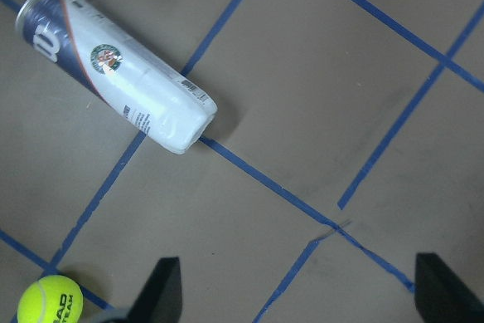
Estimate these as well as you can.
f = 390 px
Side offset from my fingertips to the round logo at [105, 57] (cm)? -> 17.5 cm to the left
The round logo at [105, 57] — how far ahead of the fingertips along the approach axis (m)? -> 0.234 m
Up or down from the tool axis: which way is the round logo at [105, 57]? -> up
